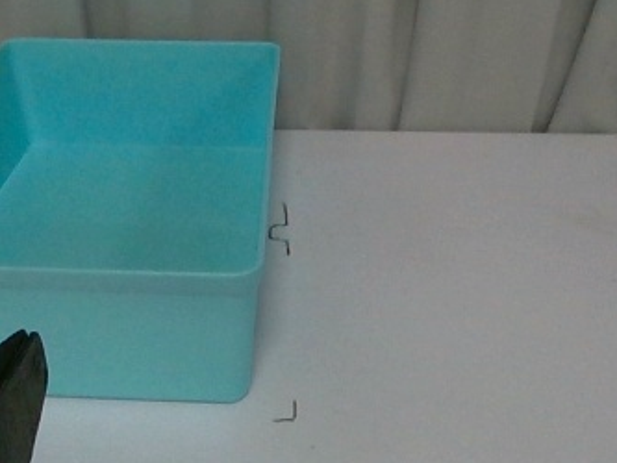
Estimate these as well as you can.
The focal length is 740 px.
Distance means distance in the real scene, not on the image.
Operator: How much distance lies between the point at [540, 0] and the point at [375, 445], point to point? Tell me briefly.
Robot: approx 37.6 centimetres
Operator: Find the distance between the point at [339, 337] and the camera. Tell me briefly.
Robot: 47.4 centimetres from the camera.
Operator: What distance separates the point at [243, 25] from the camera? Tell me briefly.
Robot: It's 59.6 centimetres away.
Operator: Looking at this photo, is the point at [136, 376] or the point at [540, 0] farther from where the picture was taken? Tell me briefly.
Robot: The farther one is the point at [540, 0].
